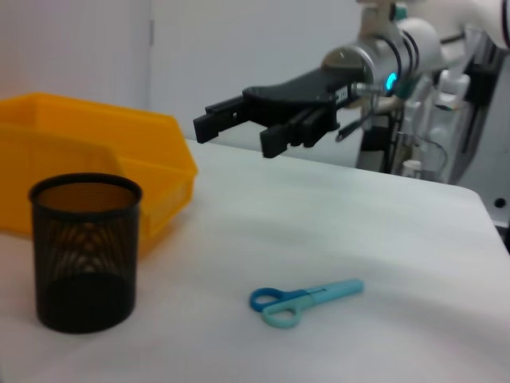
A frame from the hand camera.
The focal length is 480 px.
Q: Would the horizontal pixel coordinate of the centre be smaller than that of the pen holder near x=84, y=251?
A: No
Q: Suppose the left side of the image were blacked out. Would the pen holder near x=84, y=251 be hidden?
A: Yes
